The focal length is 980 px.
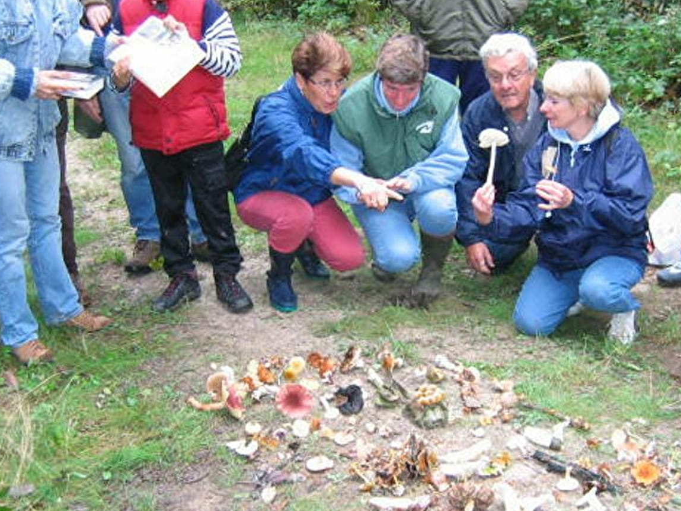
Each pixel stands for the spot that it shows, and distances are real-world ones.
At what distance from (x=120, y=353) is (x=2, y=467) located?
1003 millimetres

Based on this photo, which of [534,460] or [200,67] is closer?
[534,460]

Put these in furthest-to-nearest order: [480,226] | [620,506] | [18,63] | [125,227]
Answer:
[125,227] > [480,226] > [18,63] > [620,506]

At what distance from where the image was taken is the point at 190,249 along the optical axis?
550cm

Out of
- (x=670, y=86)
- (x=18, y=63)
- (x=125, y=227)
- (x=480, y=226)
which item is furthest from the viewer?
(x=670, y=86)

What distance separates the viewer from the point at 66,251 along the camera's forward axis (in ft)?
16.7

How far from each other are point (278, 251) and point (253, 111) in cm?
71

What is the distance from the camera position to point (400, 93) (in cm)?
460

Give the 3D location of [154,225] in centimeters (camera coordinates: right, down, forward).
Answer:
(-105, -17, 557)

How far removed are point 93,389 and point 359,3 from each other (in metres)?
7.89

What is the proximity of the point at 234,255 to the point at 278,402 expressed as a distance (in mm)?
1254

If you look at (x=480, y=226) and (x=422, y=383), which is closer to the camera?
(x=422, y=383)

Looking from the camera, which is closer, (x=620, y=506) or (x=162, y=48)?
(x=620, y=506)

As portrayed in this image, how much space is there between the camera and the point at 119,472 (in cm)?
363

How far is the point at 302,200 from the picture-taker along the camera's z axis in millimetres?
4955

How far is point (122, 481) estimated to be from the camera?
359cm

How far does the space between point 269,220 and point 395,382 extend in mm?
1252

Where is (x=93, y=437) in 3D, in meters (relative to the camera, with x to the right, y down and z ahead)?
(-0.97, 0.71, 3.87)

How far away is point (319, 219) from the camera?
198 inches

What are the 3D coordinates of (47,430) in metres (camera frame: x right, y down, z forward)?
(-1.14, 0.68, 3.85)

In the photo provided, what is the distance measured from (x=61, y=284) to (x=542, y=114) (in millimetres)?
2514

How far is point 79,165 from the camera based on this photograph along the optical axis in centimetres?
742

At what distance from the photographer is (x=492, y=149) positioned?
15.9 feet
